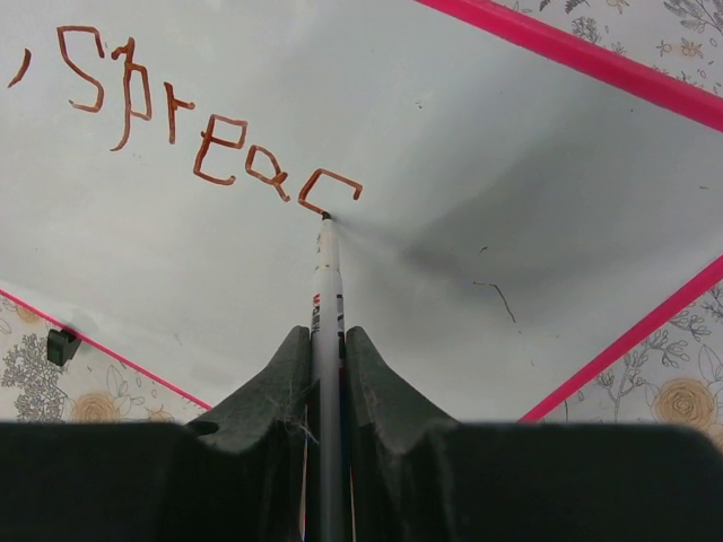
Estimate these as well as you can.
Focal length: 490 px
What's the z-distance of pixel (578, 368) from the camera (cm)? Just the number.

19.0

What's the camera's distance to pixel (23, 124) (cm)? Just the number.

21.5

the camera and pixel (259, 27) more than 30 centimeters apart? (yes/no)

No.

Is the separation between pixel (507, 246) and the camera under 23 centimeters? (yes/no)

Yes.

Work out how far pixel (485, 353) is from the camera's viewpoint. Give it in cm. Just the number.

20.3

